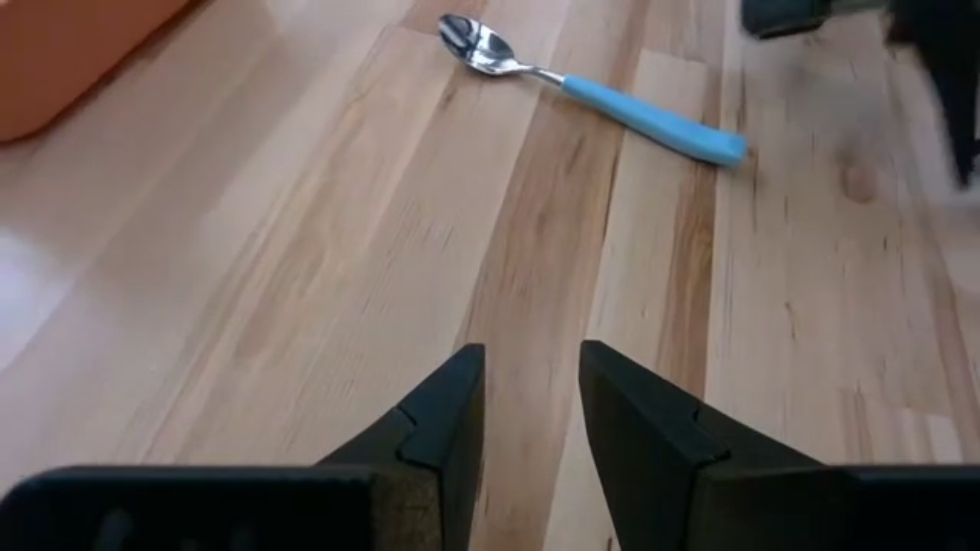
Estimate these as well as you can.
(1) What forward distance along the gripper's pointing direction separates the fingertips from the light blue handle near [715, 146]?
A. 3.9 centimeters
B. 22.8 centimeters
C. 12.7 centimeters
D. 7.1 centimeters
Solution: C. 12.7 centimeters
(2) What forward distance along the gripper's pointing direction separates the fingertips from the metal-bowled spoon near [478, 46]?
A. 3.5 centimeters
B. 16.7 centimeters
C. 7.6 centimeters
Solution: B. 16.7 centimeters
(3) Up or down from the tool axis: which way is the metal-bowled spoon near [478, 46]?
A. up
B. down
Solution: A. up
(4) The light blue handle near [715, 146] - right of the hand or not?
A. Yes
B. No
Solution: A. Yes
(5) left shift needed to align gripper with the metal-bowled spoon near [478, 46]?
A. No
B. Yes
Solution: B. Yes
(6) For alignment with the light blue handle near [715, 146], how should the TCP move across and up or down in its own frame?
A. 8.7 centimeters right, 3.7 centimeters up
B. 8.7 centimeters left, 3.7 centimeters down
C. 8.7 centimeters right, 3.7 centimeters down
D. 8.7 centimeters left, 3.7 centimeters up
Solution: A. 8.7 centimeters right, 3.7 centimeters up
